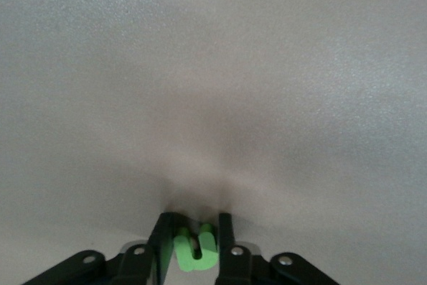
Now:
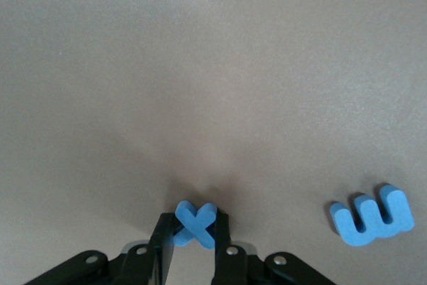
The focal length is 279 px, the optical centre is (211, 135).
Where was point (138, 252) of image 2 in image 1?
on the gripper
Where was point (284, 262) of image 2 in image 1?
on the gripper
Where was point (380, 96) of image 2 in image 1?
hidden
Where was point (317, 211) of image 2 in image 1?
out of view
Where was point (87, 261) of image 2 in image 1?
on the gripper
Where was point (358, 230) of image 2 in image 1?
out of view
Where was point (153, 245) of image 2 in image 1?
on the gripper
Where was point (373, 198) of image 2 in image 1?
out of view
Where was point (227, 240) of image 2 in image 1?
on the gripper
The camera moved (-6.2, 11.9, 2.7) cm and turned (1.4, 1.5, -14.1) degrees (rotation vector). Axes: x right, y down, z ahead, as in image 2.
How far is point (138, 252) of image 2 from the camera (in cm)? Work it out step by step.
Match in image 1: it moves with the camera, so can't triangulate
Depth by eye ≈ 11.7 cm
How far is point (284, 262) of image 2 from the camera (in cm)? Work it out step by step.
Match in image 1: it moves with the camera, so can't triangulate
Depth by eye ≈ 10.8 cm
